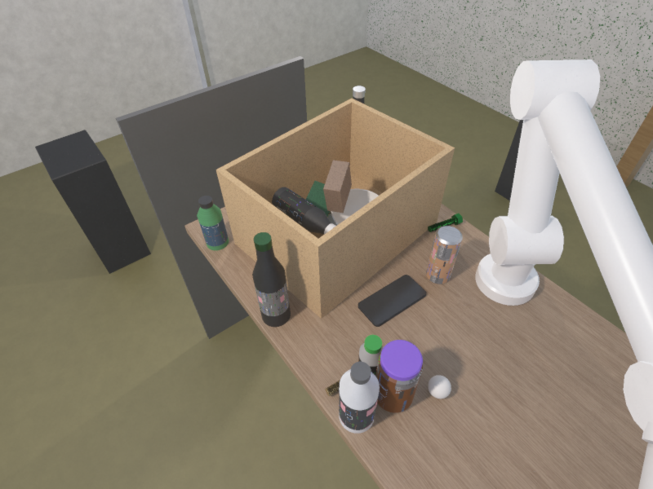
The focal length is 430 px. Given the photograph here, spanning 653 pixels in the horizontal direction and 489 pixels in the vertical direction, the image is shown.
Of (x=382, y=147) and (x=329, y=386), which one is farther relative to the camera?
(x=382, y=147)

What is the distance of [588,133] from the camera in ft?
2.168

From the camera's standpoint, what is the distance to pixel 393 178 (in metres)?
1.082

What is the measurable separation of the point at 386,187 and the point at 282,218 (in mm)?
434

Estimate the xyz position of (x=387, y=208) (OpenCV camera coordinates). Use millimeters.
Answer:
(118, -70, 834)

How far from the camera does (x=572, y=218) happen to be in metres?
2.405

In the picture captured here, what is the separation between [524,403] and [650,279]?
306 millimetres

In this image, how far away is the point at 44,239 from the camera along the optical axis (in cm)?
235.9

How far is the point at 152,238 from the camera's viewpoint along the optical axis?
2.351m

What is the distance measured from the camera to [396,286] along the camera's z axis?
93.0 cm

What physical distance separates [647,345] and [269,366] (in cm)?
147.1

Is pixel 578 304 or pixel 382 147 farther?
pixel 382 147

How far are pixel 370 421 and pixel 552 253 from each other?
17.85 inches

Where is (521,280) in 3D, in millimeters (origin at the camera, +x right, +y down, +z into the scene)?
(400, 74, 882)

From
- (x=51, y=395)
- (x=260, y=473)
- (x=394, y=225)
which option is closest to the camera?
(x=394, y=225)

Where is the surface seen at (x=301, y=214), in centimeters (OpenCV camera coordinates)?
(-5.3, -6.3, 90.8)

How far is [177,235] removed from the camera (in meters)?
1.461

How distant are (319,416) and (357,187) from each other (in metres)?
0.982

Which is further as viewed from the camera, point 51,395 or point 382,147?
point 51,395

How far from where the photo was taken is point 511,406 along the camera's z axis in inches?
29.86

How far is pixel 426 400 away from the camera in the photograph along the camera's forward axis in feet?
2.518

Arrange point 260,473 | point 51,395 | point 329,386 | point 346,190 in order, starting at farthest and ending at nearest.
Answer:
point 51,395 > point 260,473 > point 346,190 > point 329,386

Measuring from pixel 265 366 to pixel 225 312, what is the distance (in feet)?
0.953
